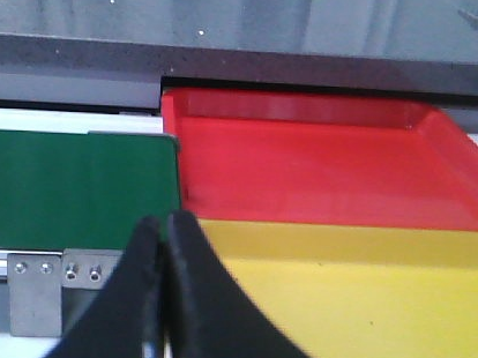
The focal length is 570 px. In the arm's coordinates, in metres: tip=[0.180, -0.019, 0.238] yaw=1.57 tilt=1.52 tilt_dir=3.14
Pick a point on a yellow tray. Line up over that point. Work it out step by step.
Yellow tray: pixel (372, 307)
Going straight down, the gripper lands: below the picture
Gap right in the picture ≈ 0.155 m
Gap up in the picture ≈ 0.228 m
Picture right, in the arm's axes = (cos(yaw), sin(yaw)) = (cos(1.57), sin(1.57)) = (0.001, 1.000)
Picture up, in the arm's axes = (-sin(yaw), cos(yaw)) = (-1.000, 0.001)
Move = gap right * picture right + gap up * picture up = 0.155 * (0.001, 1.000) + 0.228 * (-1.000, 0.001) = (-0.228, 0.155) m
Target = tip + move = (0.180, -0.019) + (-0.228, 0.155) = (-0.048, 0.136) m
Distance to move = sqrt((-0.228)^2 + 0.155^2) = 0.276 m
Lined up before moving (within 0.02 m)? 0.276 >= 0.02, so no
